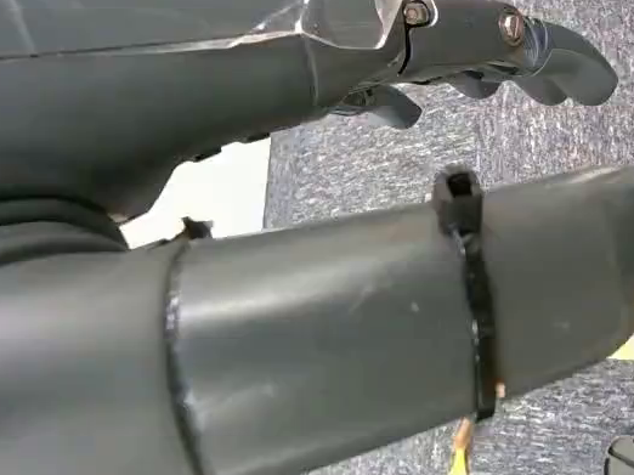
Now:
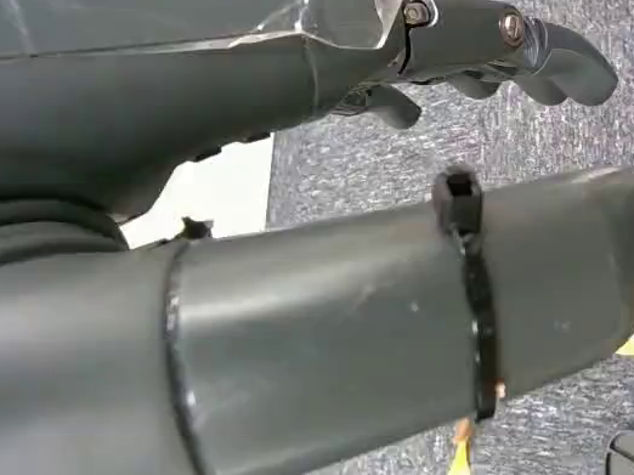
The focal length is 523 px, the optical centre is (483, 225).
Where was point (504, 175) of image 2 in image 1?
[500, 181]
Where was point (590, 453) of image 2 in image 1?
[589, 459]
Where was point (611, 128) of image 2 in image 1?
[606, 134]
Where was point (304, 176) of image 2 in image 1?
[301, 184]
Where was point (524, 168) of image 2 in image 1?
[519, 174]
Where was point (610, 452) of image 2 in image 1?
[608, 457]
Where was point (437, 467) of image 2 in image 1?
out of view
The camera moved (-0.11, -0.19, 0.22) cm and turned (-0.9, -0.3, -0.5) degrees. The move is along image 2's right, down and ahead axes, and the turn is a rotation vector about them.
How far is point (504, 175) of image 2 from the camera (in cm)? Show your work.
Match in image 1: (500, 181)
Lens distortion: small
Without the rotation = (500, 181) rotated by (0.9, 0.3, 0.5) degrees = (503, 173)
Disparity in y = 173 − 175 = -2 px, too small to triangulate
Depth ≈ 77.4 cm
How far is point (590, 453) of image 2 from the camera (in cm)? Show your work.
Match in image 1: (589, 459)
Lens distortion: small
Without the rotation = (589, 459) rotated by (0.9, 0.3, 0.5) degrees = (589, 450)
Disparity in y = 450 − 453 = -3 px, too small to triangulate
Depth ≈ 62.9 cm
